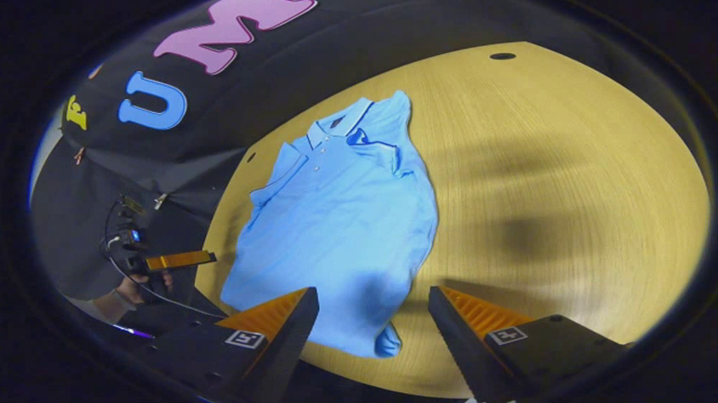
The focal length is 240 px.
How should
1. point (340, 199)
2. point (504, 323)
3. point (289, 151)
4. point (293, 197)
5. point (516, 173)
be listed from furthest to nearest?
point (289, 151), point (293, 197), point (340, 199), point (516, 173), point (504, 323)

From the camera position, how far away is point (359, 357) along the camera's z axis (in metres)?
0.182

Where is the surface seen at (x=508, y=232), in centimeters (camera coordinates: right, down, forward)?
(12.6, 3.0, 16.3)

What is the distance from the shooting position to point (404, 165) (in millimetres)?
266

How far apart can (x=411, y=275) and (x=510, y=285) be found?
91 millimetres

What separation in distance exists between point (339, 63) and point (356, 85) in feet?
0.294

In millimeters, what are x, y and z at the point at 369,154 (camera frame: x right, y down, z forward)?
(14, -76, 319)

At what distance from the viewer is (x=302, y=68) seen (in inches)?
20.48

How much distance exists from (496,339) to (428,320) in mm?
118

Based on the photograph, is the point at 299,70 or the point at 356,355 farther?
the point at 299,70

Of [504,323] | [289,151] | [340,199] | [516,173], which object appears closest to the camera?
[504,323]

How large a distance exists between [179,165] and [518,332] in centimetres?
103.9

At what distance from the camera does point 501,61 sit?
10.64 inches

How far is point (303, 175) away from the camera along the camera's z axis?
0.417 m

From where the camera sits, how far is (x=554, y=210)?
5.61 inches

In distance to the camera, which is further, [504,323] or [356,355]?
[356,355]

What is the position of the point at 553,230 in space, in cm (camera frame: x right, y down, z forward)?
(15.9, 2.7, 13.6)

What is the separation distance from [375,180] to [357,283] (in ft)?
0.477

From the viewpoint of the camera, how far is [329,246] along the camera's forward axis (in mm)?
281

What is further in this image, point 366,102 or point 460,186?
point 366,102

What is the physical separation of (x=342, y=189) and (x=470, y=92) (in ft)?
0.841

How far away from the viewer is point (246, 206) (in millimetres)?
565

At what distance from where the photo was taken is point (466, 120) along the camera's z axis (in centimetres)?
25.5
